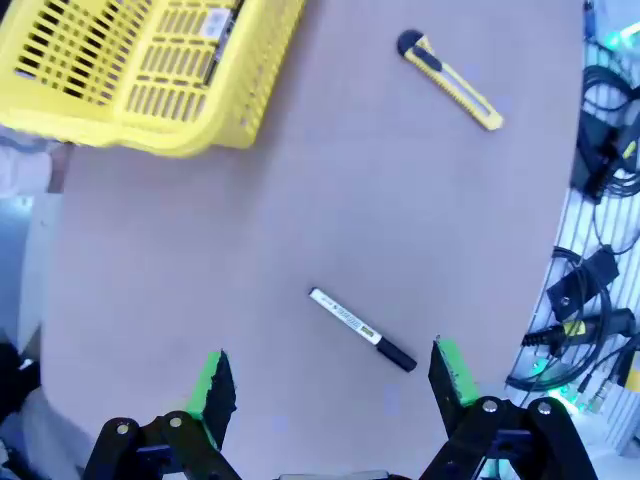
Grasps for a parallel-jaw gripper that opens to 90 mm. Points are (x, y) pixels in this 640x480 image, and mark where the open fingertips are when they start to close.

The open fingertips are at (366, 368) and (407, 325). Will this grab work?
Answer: Yes

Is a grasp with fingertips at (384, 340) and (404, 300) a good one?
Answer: No

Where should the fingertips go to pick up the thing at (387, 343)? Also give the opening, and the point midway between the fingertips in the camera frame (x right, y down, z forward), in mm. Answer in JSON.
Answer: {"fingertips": [[361, 353], [391, 322]], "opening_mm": 46, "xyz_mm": [60, 99, 364]}

